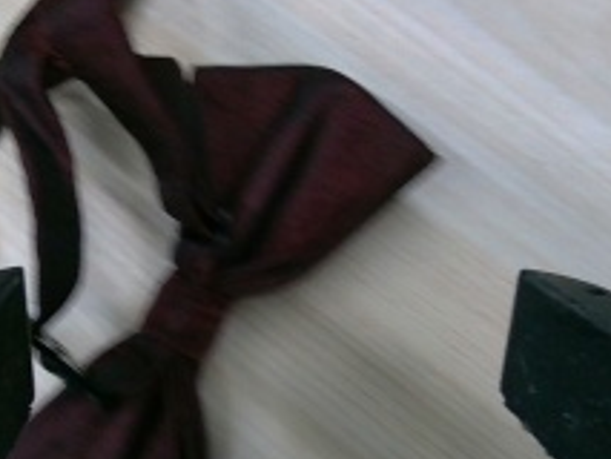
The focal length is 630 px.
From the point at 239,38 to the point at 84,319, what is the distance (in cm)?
7.8

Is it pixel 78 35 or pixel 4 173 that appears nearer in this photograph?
pixel 78 35

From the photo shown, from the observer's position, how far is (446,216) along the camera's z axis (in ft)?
0.474

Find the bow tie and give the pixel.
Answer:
(239, 207)

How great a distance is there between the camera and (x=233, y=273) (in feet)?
0.451

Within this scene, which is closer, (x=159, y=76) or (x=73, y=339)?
(x=159, y=76)

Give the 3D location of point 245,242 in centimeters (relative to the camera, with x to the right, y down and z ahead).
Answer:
(-1.3, 0.3, 13.3)

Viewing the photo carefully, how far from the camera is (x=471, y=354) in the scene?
140 millimetres

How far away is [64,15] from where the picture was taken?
137mm

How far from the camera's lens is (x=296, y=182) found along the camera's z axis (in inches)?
5.38

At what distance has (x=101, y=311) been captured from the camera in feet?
0.479

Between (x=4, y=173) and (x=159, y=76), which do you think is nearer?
(x=159, y=76)

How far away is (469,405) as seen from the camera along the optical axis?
139 mm

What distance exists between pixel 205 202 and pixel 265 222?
0.018m

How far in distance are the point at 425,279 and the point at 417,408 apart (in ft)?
0.093

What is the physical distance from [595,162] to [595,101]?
0.043ft

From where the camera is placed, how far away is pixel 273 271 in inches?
5.43

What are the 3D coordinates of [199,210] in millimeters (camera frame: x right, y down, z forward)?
(-21, -4, 122)
